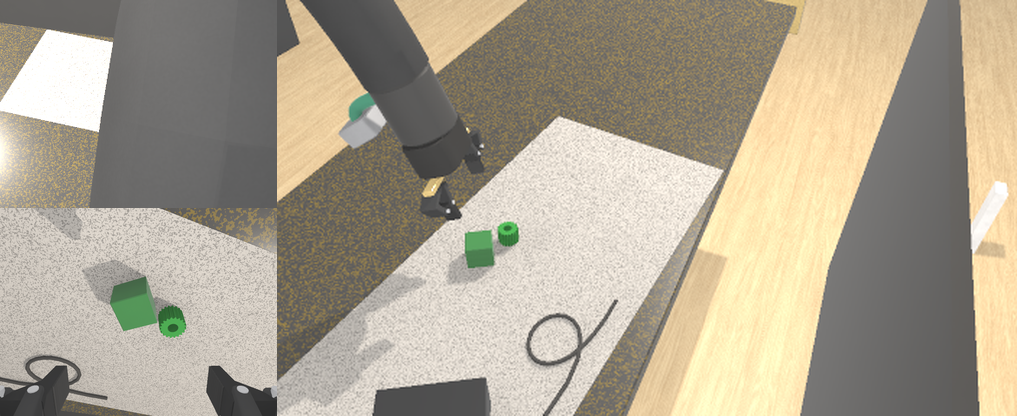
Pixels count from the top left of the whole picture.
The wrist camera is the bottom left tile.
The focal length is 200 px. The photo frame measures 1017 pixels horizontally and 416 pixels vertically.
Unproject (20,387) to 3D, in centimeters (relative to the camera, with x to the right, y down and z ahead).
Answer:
(-17.4, 11.1, 29.2)

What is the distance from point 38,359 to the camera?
0.249 meters

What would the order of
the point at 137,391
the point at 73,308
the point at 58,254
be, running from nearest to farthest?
the point at 58,254
the point at 73,308
the point at 137,391

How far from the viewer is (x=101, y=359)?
25.6 centimetres

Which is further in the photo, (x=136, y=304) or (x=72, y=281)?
(x=72, y=281)

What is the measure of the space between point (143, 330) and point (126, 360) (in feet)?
0.180

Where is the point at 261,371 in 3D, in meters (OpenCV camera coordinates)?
(0.164, 0.079, 0.266)

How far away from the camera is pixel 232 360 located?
25.4 cm

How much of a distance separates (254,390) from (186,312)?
0.127 m

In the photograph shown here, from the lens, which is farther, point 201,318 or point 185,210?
point 201,318

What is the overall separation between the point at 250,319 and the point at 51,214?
21.8 centimetres

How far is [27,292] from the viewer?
0.199 m

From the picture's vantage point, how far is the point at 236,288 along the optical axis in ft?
0.638

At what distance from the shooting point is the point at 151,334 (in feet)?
0.753

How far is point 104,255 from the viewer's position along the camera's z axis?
177 millimetres

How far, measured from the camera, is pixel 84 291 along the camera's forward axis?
198 millimetres
